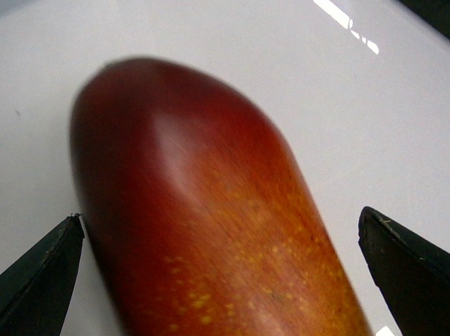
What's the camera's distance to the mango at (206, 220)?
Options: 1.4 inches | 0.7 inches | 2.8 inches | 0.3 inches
2.8 inches

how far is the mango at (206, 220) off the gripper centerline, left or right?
left: 0.2 inches

